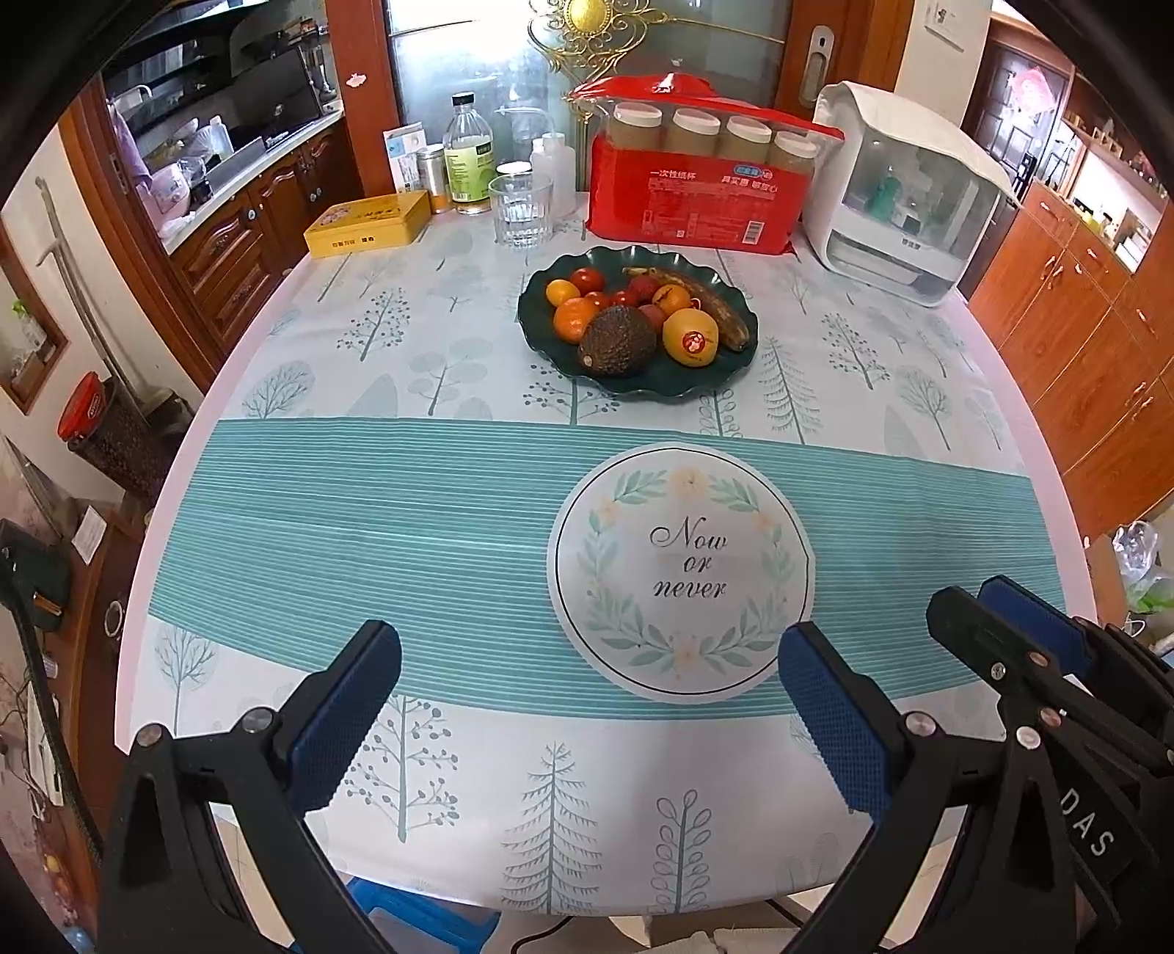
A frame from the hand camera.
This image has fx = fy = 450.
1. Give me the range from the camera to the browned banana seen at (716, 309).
Its depth is about 40.7 cm.
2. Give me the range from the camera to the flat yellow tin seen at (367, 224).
Its depth is about 50.2 cm.
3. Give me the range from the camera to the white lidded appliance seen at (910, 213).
Its depth is about 40.8 cm.
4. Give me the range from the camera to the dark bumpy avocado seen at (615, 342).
Its depth is about 35.9 cm.
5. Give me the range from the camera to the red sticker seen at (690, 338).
Its depth is about 37.4 cm.
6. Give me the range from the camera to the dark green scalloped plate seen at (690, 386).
Its depth is about 38.9 cm.
